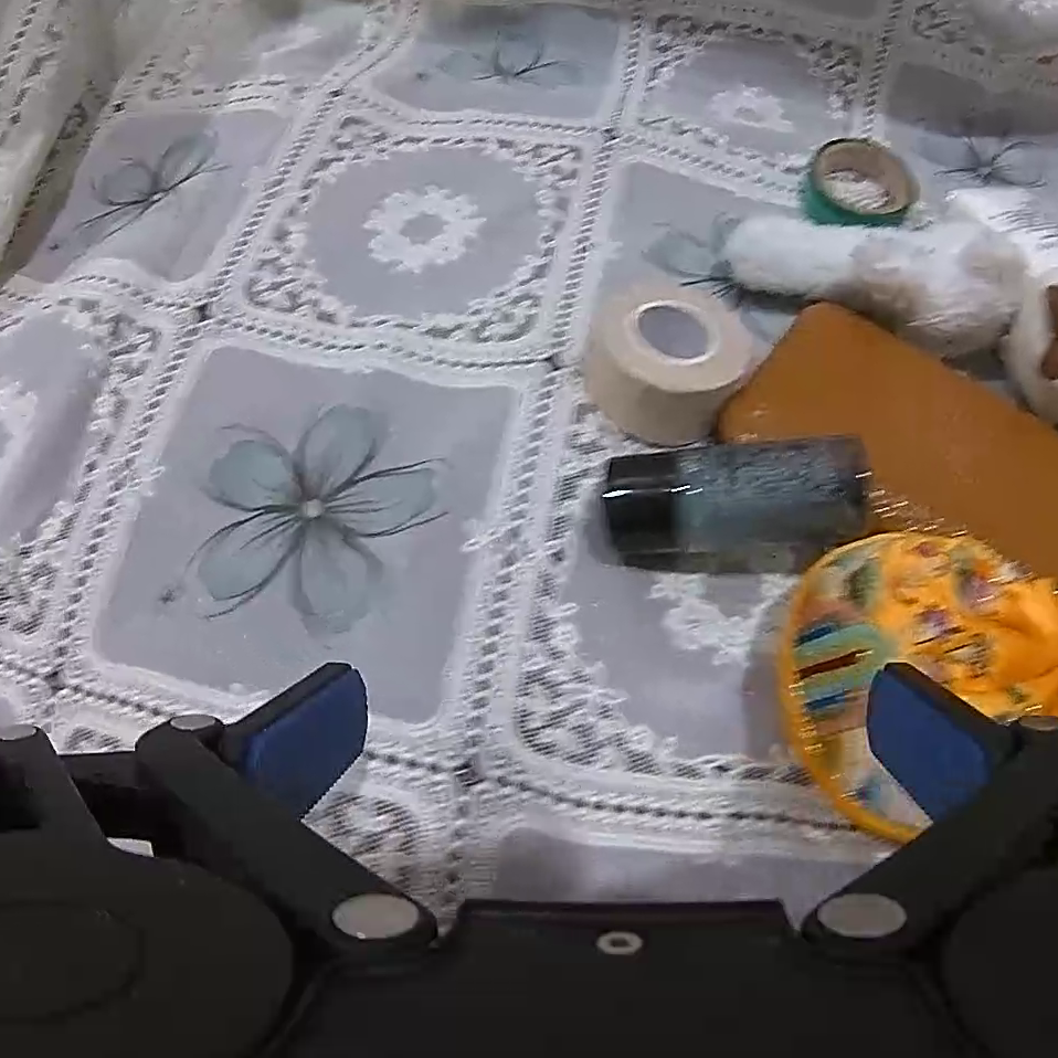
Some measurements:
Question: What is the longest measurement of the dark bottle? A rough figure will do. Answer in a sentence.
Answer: The length of the dark bottle is about 68 mm.

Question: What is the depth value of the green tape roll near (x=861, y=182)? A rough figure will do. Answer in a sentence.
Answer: From where the picture was taken, the green tape roll near (x=861, y=182) is about 334 mm away.

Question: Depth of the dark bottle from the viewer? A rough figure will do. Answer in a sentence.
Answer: From the lens, the dark bottle is about 203 mm away.

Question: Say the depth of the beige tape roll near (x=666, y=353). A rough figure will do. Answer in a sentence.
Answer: The range from the camera to the beige tape roll near (x=666, y=353) is 240 mm.

